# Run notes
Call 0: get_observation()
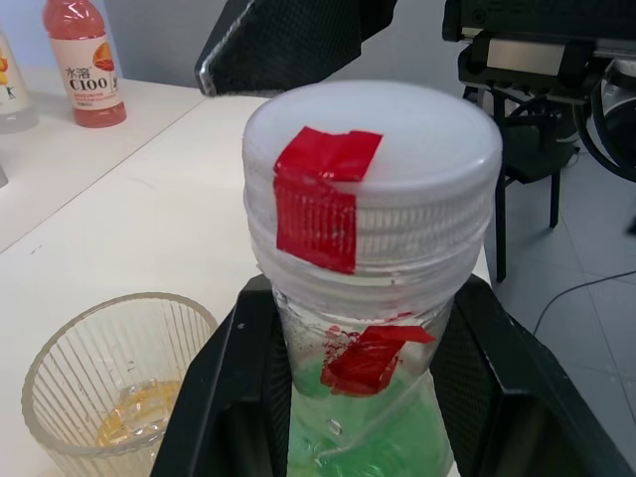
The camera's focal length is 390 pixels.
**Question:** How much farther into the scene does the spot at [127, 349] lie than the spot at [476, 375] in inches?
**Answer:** 4.7 inches

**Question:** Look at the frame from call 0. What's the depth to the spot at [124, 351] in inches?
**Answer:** 7.1 inches

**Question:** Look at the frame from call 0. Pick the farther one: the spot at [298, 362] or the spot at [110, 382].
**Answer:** the spot at [110, 382]

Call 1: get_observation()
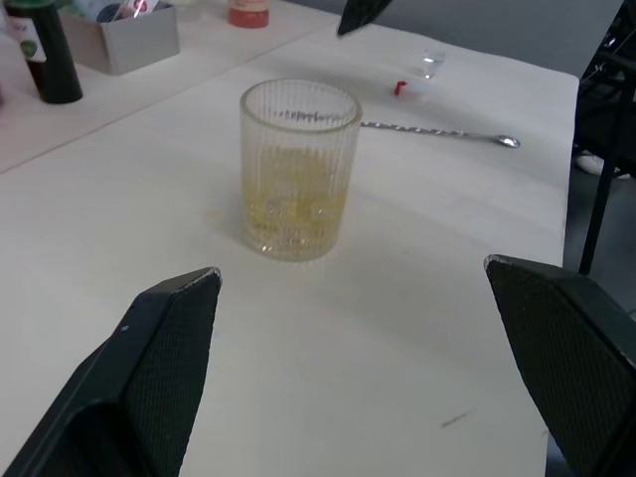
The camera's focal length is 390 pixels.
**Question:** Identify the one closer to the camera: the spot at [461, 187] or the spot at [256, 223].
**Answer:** the spot at [256, 223]

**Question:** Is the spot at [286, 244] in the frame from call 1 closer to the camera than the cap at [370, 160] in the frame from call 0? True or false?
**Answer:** false

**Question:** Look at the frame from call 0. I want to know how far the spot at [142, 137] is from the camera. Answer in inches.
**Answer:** 19.3 inches

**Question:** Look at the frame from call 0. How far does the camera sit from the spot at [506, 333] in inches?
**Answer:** 2.5 inches

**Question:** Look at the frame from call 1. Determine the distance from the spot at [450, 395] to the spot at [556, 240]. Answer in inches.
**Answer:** 6.7 inches

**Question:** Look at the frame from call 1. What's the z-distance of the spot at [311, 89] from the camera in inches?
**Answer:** 9.5 inches

